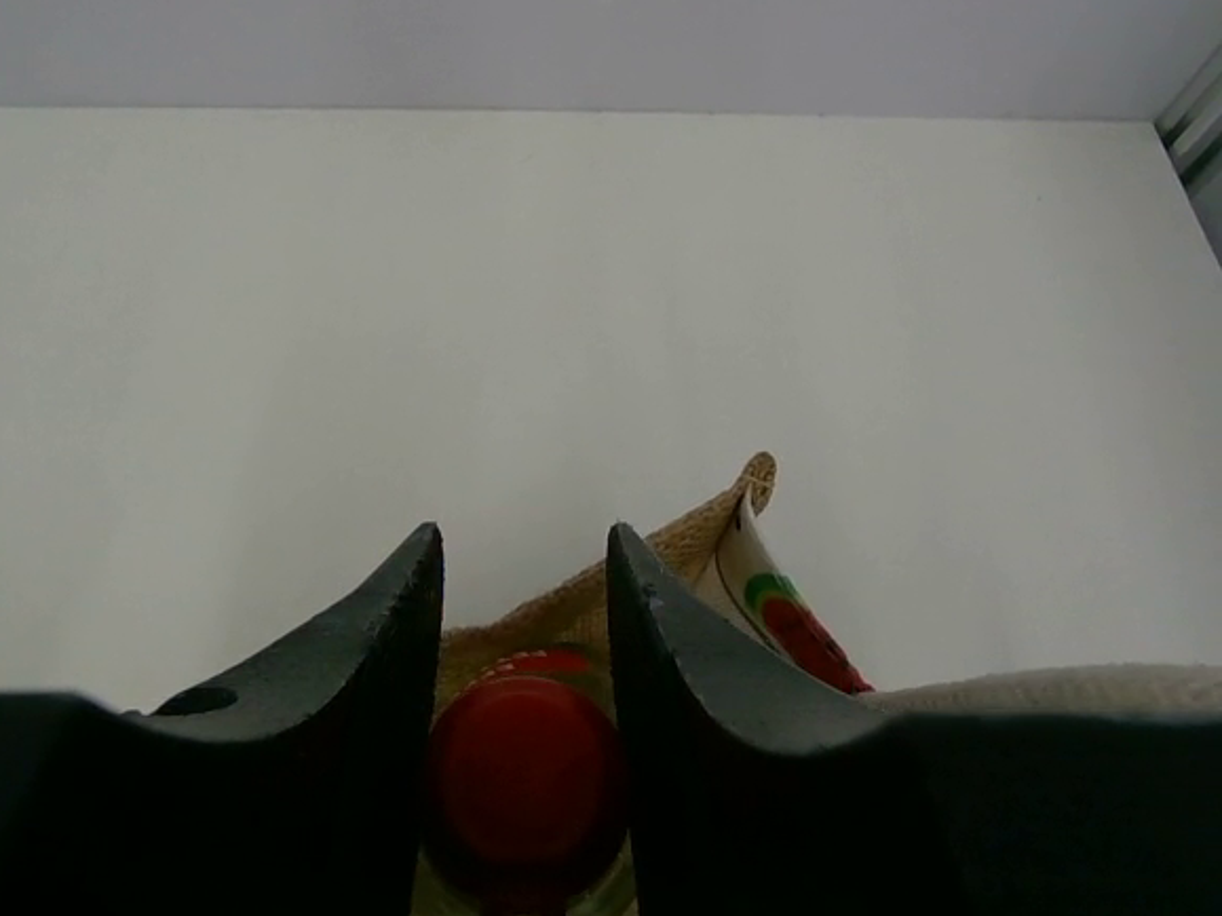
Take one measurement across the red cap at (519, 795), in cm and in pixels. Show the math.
Actual size ≈ 2.3 cm
Opposite edges: (431, 795), (623, 795)
Size in the image = 623 - 431 = 192 px
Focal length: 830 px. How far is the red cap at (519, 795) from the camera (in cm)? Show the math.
Depth = focal length * actual size / size in the image = 830 * 2.3 / 192 = 9.9 cm
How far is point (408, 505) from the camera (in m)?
0.338
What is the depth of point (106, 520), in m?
0.333
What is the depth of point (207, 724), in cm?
6.3
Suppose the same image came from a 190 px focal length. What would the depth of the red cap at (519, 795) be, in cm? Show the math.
Depth = focal length * actual size / size in the image = 190 * 2.3 / 192 = 2.3 cm
